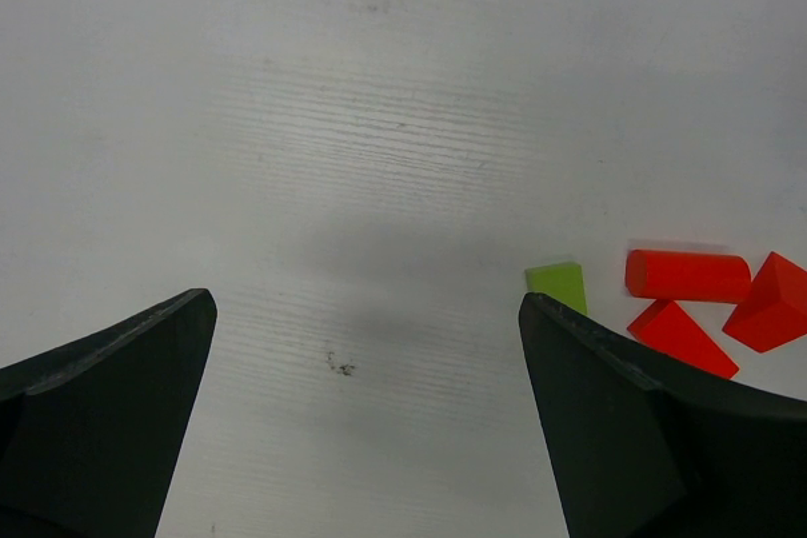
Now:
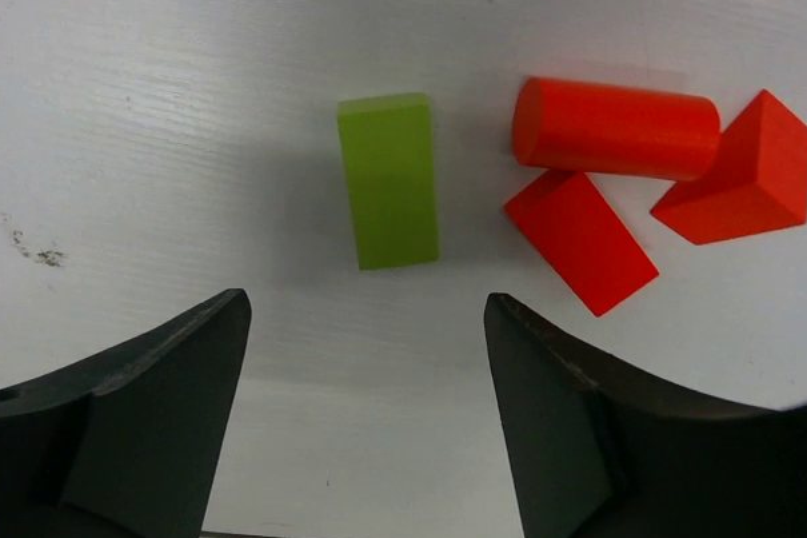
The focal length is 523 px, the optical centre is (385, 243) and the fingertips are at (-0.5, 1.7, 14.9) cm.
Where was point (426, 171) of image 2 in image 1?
[582, 303]
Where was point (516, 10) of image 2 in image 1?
[620, 216]
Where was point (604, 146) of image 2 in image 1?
[684, 283]
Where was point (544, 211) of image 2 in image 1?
[655, 326]
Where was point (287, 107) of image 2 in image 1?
[495, 273]
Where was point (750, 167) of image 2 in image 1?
[776, 293]
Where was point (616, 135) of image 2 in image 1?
[690, 276]
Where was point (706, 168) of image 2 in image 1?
[748, 293]
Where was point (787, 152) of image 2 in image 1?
[797, 285]
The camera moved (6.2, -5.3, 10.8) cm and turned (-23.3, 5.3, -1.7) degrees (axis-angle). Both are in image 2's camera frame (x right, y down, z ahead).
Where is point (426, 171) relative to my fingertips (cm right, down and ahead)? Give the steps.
Same point in image 1: (582, 303)
Lens distortion: small
Corrected for the turn = (582, 303) rotated by (23.3, -5.3, 1.7) degrees = (535, 92)
Shift in x = 535 − 426 = 109 px
Pixels from centre = 535 − 385 = 150 px
Depth = (focal length × move right − pixels from centre × move ahead) ÷ shift = (523 × 6.2 − 150 × 10.8) ÷ 109 = (3242.6 − 1620) ÷ 109 = 1622.6 ÷ 109 = 14.9 cm
Right of the camera = (x − centre x) × depth ÷ focal length = (426 − 385) × 14.9 ÷ 523 = 1.2 cm
Down from the camera = (y − centre y) × depth ÷ focal length = (171 − 243) × 14.9 ÷ 523 = -2.1 cm
From the fingertips = (right, down, depth) − fingertips = (1.2, -2.1, 14.9) − (-0.5, 1.7, 14.9) = (1.7, -3.8, 0.0) cm
Between the fingers? no
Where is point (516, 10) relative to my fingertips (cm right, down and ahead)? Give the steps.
Same point in image 1: (620, 216)
Lens distortion: small
Corrected for the turn = (620, 216) rotated by (23.3, -5.3, 1.7) degrees = (589, -2)
Shift in x = 589 − 516 = 73 px
Pixels from centre = 589 − 385 = 204 px
Depth = (focal length × move right − pixels from centre × move ahead) ÷ shift = (523 × 6.2 − 204 × 10.8) ÷ 73 = (3242.6 − 2203.2) ÷ 73 = 1039.4 ÷ 73 = 14.2 cm
Right of the camera = (x − centre x) × depth ÷ focal length = (516 − 385) × 14.2 ÷ 523 = 3.6 cm
Down from the camera = (y − centre y) × depth ÷ focal length = (10 − 243) × 14.2 ÷ 523 = -6.3 cm
From the fingertips = (right, down, depth) − fingertips = (3.6, -6.3, 14.2) − (-0.5, 1.7, 14.9) = (4.1, -8.0, -0.7) cm
Between the fingers? no
